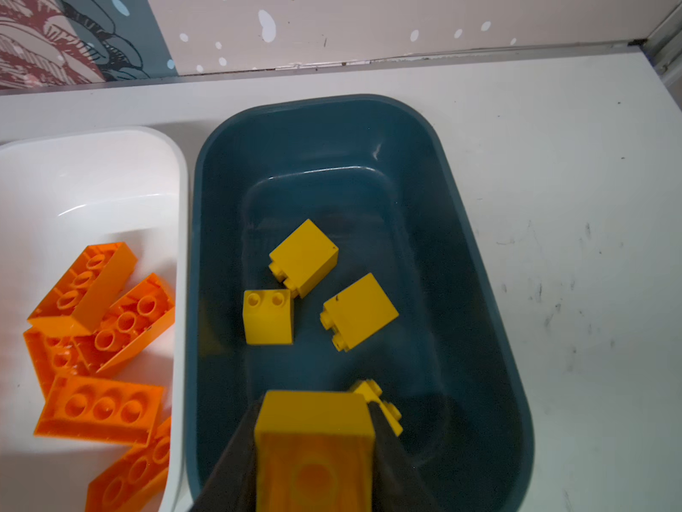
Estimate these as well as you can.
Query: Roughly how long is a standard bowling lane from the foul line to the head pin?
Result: It is about 18.3 metres, or 60 feet, from the foul line to the head pin.
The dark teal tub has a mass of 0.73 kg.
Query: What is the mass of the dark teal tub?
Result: The dark teal tub has a mass of 0.73 kg.
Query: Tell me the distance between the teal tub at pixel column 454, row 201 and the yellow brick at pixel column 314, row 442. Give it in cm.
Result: 15.3 cm.
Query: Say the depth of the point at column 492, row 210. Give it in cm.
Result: 26.1 cm.
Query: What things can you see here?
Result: Yellow bricks, orange bricks, a dark teal tub, a white tub, a white tabletop, a patterned surface behind it and dark gripper fingers.
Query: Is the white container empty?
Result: No, it has orange bricks in it.
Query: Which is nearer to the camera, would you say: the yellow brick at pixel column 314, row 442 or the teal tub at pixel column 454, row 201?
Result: The yellow brick.
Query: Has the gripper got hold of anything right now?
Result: Yes, it appears to be holding a yellow block between its dark fingers.
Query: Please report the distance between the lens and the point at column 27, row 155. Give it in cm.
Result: 18.4 cm.
